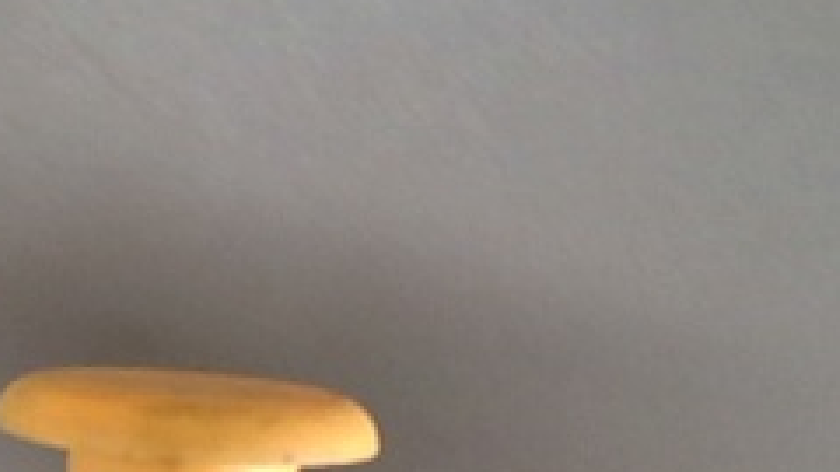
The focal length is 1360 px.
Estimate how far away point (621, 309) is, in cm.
24.6
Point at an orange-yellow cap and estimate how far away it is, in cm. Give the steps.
Position in the image: (166, 442)
Opposite edges: (47, 445), (376, 445)
Span in pixels = 376 - 47 = 329 px
True span ≈ 3.4 cm
Depth = focal length * true span / span in pixels = 1360 * 3.4 / 329 = 14.1 cm
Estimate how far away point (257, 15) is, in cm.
23.4
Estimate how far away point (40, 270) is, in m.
0.24
